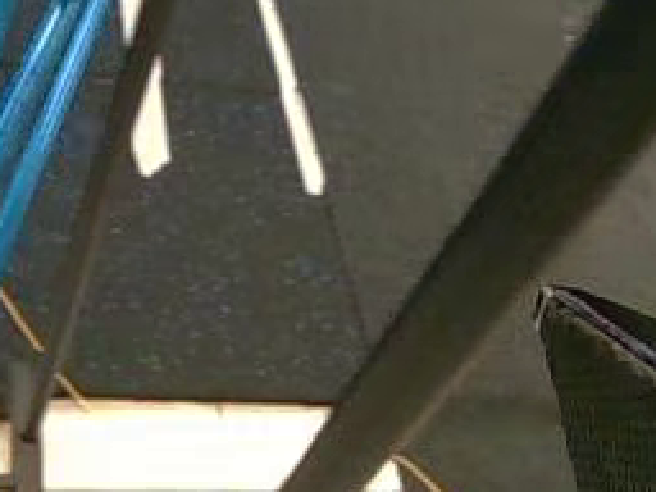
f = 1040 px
front-most of the spot at pixel (406, 326), the spot at pixel (208, 439):
the spot at pixel (406, 326)
the spot at pixel (175, 411) observed depth:
1.011 m
est. distance the spot at pixel (577, 367) to the spot at pixel (65, 403):
0.913 m
range to the spot at pixel (577, 367):
0.110 m
the spot at pixel (65, 403) depth from viewpoint:
0.969 m
the spot at pixel (62, 449) depth value:
0.938 m
the spot at pixel (131, 385) depth value:
1.014 m
